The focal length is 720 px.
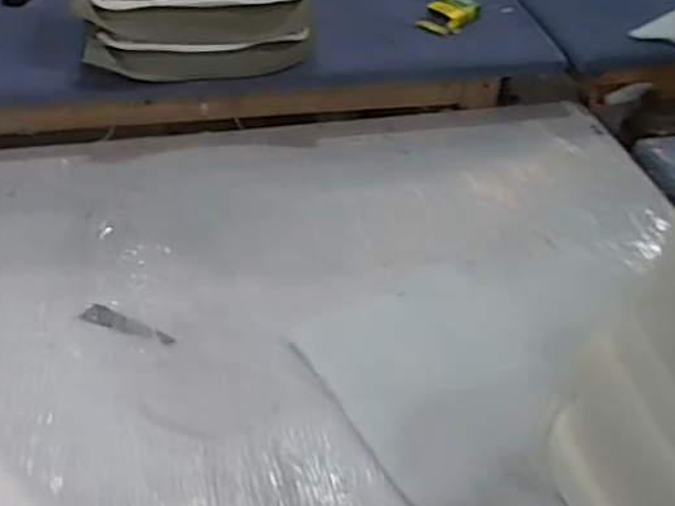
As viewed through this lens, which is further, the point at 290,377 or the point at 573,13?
the point at 573,13

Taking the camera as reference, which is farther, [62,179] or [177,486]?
[62,179]

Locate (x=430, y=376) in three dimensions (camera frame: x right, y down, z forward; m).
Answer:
(0.132, 0.174, 1.050)

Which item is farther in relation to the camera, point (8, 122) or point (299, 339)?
point (8, 122)

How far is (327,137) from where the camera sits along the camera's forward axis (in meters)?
1.482

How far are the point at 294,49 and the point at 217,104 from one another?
21.3cm

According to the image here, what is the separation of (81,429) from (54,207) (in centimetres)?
46.1

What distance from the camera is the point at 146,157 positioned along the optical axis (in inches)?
54.08

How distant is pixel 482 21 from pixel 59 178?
3.130 feet

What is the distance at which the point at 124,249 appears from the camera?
1204 millimetres

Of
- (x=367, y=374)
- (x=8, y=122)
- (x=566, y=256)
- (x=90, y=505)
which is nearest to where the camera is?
(x=90, y=505)

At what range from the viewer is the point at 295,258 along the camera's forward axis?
4.124 ft

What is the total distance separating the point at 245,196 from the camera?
52.64 inches

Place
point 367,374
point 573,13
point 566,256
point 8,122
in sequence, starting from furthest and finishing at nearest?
point 573,13
point 8,122
point 566,256
point 367,374

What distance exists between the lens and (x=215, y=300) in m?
1.160

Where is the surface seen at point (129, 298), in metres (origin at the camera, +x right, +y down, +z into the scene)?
(-0.328, 0.070, 1.131)

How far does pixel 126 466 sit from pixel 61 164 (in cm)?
63.9

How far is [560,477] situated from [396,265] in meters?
0.443

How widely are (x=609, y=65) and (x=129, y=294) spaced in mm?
1131

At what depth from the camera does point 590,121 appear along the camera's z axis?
1.542 m

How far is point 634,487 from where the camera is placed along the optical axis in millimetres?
809

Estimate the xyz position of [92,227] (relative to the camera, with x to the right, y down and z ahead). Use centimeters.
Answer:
(-42.9, -4.5, 124.4)

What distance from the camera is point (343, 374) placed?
3.518 feet
